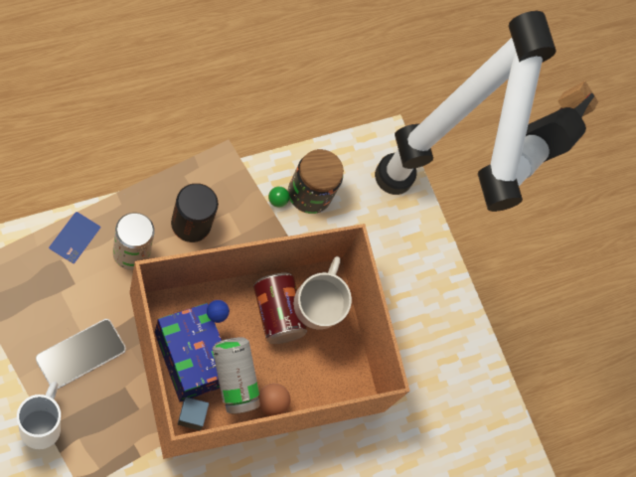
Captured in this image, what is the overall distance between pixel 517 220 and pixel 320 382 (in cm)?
142.5

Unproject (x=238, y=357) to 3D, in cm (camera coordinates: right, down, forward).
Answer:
(-13.0, 19.3, 190.2)

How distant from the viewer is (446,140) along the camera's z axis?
3396mm

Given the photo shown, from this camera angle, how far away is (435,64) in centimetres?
347.8

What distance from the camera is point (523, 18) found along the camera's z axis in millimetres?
1778

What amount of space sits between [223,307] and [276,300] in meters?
0.117

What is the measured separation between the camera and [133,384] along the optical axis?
2.016 m

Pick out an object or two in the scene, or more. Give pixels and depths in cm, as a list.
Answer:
- box (189, 351): 196.1 cm
- can (194, 212): 202.9 cm

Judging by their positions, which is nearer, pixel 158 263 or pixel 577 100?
pixel 158 263

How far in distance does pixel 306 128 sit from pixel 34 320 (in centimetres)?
144.9

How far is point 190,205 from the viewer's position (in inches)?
79.99

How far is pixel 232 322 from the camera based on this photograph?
6.845 ft

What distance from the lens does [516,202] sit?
187.8 cm

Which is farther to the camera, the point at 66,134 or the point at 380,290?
the point at 66,134

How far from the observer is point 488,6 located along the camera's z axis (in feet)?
11.767

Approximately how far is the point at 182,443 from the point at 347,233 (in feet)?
1.500

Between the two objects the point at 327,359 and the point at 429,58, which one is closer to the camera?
the point at 327,359

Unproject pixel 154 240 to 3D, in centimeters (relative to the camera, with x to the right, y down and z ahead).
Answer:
(-29.5, 0.4, 211.3)
